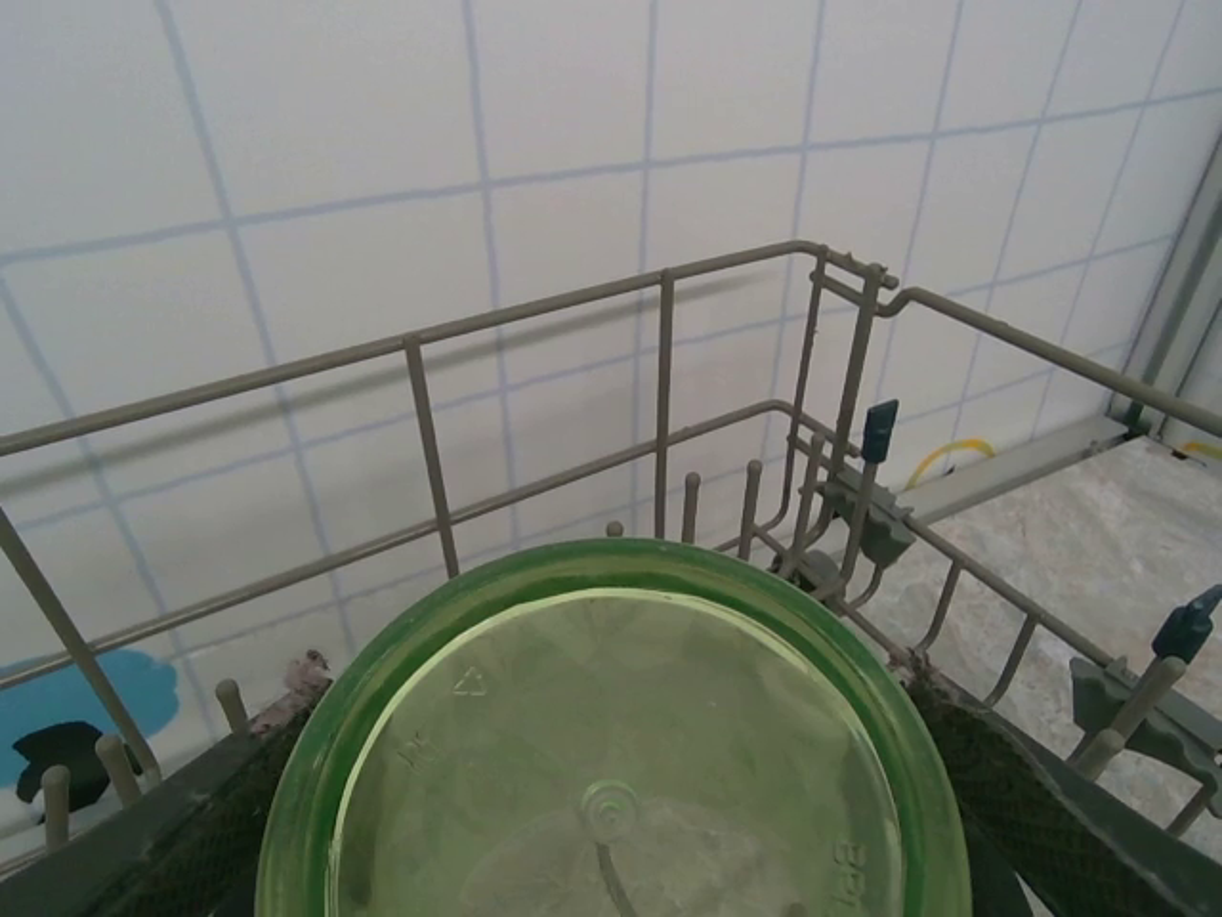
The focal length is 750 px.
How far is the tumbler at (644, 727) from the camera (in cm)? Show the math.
Actual size ≈ 7.0 cm
Opposite edges: (306, 727), (925, 727)
Size in the image = 925 - 306 = 619 px
Distance = focal length * actual size / size in the image = 750 * 7.0 / 619 = 8.5 cm
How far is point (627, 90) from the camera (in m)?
0.26
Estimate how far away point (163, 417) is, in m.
0.24
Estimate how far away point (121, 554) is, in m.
0.26
